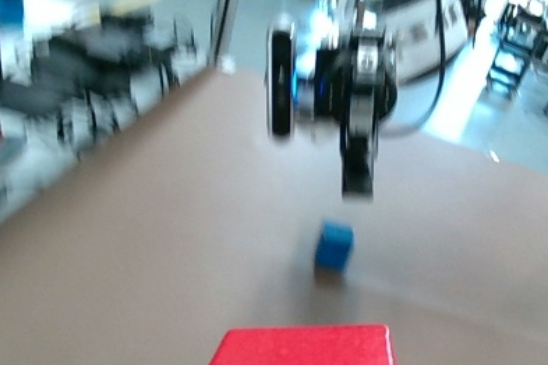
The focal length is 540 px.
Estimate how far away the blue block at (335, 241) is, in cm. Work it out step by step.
True span: about 6.8 cm
Edge pixels: (330, 268), (339, 224)
Span in pixels = sqrt((339 - 330)^2 + (268 - 224)^2) = 45 px
Depth = focal length * true span / span in pixels = 540 * 6.8 / 45 = 81.6 cm
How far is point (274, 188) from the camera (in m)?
0.978
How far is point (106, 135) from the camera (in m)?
0.951
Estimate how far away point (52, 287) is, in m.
0.626
